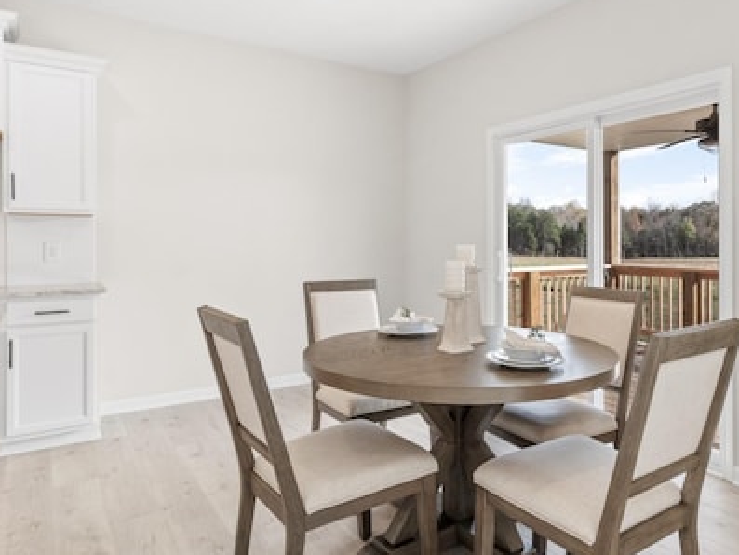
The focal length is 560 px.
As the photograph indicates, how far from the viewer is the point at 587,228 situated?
336 cm

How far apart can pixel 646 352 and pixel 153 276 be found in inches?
141

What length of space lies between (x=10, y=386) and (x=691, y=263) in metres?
3.76

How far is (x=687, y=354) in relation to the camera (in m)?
1.27

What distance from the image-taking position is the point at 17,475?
311 cm

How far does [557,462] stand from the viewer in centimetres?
166

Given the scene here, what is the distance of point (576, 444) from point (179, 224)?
3.25 metres

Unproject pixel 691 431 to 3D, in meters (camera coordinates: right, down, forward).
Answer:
(0.86, 0.41, 1.42)

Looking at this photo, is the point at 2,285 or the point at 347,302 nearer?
the point at 347,302

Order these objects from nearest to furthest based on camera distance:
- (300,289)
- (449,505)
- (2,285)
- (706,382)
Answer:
1. (706,382)
2. (449,505)
3. (2,285)
4. (300,289)

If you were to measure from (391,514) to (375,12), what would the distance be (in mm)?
2969

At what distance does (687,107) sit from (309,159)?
2863mm

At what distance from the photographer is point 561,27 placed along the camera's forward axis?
334cm

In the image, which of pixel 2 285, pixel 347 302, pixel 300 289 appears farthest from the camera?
pixel 300 289

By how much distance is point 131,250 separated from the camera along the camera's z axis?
4.05 metres

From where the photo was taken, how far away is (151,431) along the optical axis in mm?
3690

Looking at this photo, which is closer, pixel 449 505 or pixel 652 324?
pixel 449 505

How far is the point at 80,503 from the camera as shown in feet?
9.03

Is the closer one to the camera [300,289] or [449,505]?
[449,505]

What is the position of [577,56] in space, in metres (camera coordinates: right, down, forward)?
(1.27, -1.35, 3.24)

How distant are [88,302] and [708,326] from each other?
3313 millimetres

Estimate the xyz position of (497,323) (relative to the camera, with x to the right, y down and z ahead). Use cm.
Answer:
(95, 33, 405)

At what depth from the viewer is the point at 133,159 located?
13.2 ft
